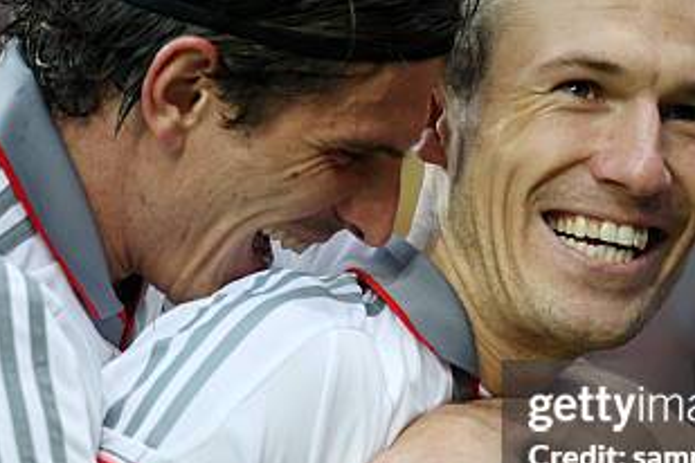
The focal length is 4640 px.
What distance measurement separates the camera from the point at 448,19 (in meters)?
5.46

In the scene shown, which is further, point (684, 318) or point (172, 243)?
point (684, 318)

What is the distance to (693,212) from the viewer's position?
5779 mm

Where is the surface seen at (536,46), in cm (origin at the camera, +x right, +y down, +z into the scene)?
(23, -23, 576)

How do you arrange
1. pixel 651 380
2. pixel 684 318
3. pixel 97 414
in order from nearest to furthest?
pixel 97 414 < pixel 651 380 < pixel 684 318

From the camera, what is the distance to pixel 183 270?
5.50 metres

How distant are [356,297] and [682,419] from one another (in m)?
1.29

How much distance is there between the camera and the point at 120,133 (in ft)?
17.5

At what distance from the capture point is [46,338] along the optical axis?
463cm

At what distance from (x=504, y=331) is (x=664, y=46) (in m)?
0.41

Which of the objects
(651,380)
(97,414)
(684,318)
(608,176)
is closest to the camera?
(97,414)

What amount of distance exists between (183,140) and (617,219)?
59 cm

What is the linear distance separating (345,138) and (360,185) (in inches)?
4.2

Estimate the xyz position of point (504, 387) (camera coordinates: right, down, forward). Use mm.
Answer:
(196, 195, 5779)

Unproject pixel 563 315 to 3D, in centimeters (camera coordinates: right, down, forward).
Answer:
(26, 10, 569)

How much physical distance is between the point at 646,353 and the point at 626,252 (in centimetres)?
612

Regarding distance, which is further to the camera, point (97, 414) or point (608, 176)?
point (608, 176)

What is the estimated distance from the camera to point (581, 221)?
18.7 ft

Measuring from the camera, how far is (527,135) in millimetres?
5727

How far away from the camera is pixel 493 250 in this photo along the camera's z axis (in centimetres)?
575

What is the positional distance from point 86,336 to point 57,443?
0.68m

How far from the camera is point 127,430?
187 inches
